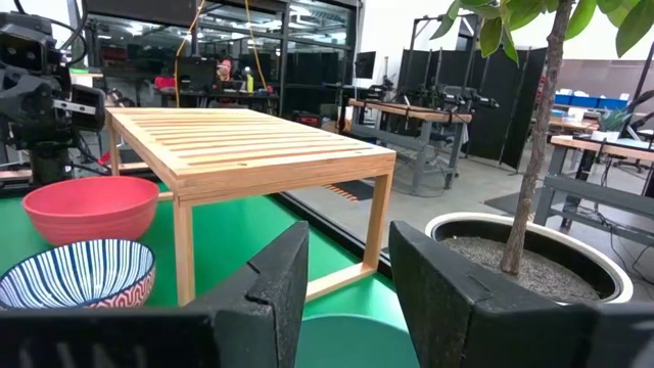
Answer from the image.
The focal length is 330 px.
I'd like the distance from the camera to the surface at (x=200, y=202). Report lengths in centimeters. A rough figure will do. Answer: The camera is separated from the surface at (x=200, y=202) by 26cm.
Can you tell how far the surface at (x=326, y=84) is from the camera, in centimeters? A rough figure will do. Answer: The range from the camera to the surface at (x=326, y=84) is 486cm.
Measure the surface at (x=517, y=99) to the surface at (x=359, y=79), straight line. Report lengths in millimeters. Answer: The Euclidean distance from the surface at (x=517, y=99) to the surface at (x=359, y=79) measures 1966mm.
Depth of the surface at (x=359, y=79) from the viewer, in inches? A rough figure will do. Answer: The distance from the camera to the surface at (x=359, y=79) is 169in.
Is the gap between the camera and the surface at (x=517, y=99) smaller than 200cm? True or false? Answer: false
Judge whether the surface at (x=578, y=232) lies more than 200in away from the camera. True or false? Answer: false
